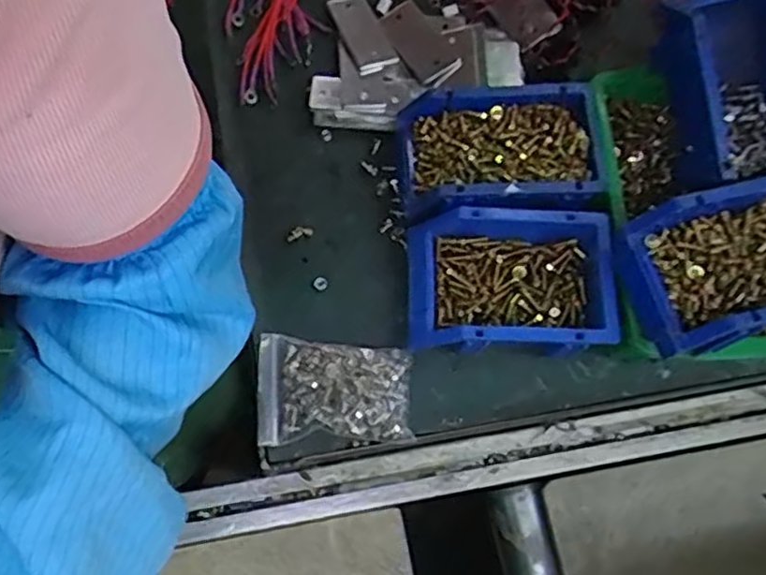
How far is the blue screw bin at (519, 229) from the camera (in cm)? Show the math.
Opposite edges: (407, 276), (613, 276)
Actual size: about 17.0 cm
Size in pixels = 613 - 407 = 206 px
Focal length: about 690 px
Distance = focal length * actual size / size in pixels = 690 * 17.0 / 206 = 56.9 cm
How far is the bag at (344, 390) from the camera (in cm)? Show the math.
Opposite edges: (257, 390), (409, 390)
Actual size: about 12.4 cm
Size in pixels = 409 - 257 = 152 px
Distance = focal length * actual size / size in pixels = 690 * 12.4 / 152 = 56.3 cm
